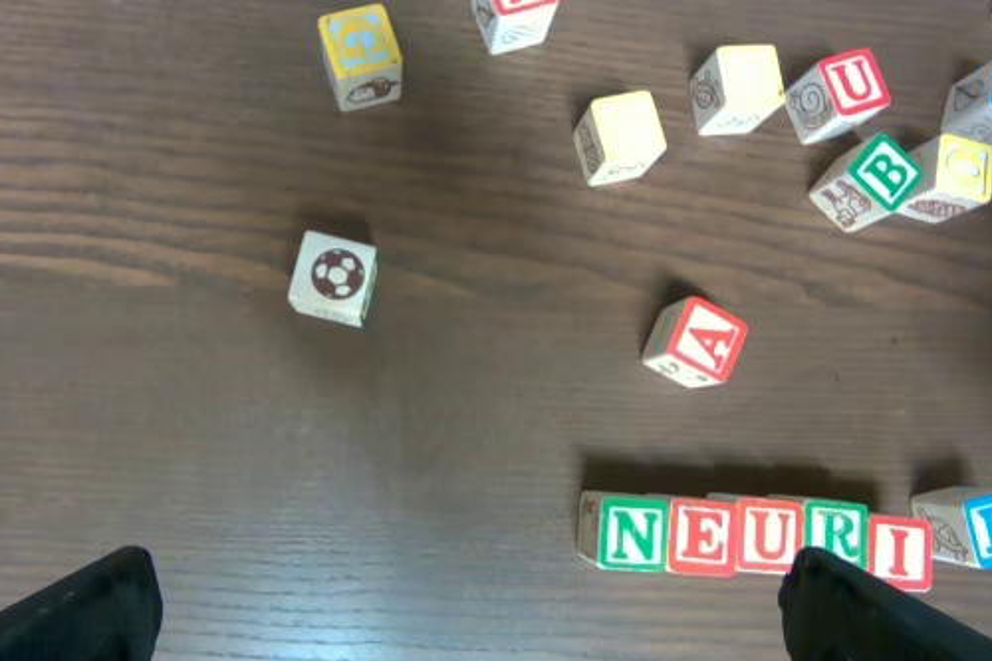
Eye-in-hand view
Q: how much further does the gripper need to advance to be level with the block near x=356, y=32
[1] 0.241 m [2] 0.498 m [3] 0.116 m [4] 0.056 m
A: 1
Q: I need to line up with the red-faced cube near x=691, y=354. How far sideways?
[1] left by 0.097 m [2] right by 0.097 m
A: 2
Q: Please state the horizontal and vertical adjustment that aligns the gripper's axis with the block near x=356, y=32.
[1] left by 0.047 m; down by 0.077 m [2] right by 0.047 m; down by 0.077 m [3] right by 0.047 m; up by 0.077 m [4] left by 0.047 m; up by 0.077 m
A: 4
Q: Advance the TCP 0.4 m along its approach direction: would it remain short of the red-faced cube near x=691, y=354?
[1] No [2] Yes
A: 1
